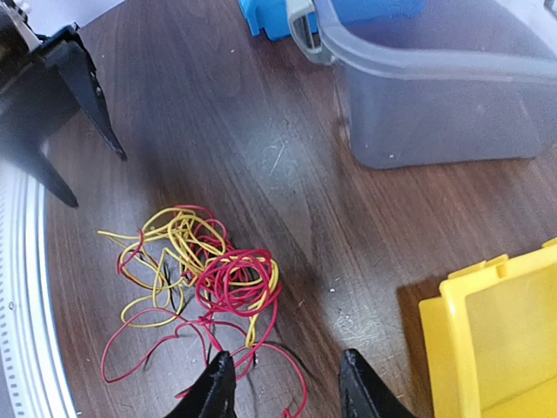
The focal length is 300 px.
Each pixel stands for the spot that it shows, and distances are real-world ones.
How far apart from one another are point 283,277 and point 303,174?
8.4 centimetres

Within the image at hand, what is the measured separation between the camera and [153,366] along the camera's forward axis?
201mm

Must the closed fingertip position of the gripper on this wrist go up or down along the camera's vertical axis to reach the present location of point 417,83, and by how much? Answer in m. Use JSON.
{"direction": "up", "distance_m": 0.115}

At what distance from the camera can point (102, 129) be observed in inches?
6.20

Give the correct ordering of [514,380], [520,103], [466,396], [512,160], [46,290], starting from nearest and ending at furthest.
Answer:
[466,396]
[520,103]
[514,380]
[512,160]
[46,290]

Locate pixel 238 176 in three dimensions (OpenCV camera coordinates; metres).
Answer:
(-0.038, -0.026, 0.249)

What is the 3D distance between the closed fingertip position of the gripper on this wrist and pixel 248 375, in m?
0.122

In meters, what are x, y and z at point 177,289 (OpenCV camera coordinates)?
(-0.085, 0.066, 0.222)

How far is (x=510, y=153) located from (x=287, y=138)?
20.0 centimetres

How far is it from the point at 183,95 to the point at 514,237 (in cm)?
35.2

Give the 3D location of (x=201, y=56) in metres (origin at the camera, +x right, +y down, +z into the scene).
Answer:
(-0.099, -0.183, 0.319)

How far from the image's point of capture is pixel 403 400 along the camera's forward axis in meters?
0.167

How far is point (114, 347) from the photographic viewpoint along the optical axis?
210 millimetres

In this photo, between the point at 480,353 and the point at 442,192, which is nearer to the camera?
the point at 480,353

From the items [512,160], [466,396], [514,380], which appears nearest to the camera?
[466,396]

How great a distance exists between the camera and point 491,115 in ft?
0.480

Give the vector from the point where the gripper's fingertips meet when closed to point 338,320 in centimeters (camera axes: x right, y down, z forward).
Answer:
(3.7, 2.6, 10.4)

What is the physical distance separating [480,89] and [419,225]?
115mm

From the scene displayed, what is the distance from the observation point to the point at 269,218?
0.231 m

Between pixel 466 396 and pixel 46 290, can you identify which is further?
pixel 46 290

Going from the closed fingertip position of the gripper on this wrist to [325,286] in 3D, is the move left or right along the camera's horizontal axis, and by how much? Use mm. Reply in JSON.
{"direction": "right", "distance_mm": 29}

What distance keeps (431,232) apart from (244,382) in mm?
179

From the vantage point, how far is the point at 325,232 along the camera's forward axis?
0.722ft

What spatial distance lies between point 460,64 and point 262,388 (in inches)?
8.99

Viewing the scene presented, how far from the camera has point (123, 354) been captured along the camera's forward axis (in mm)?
207

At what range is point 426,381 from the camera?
16.8 cm

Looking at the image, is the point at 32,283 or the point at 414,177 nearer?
the point at 414,177
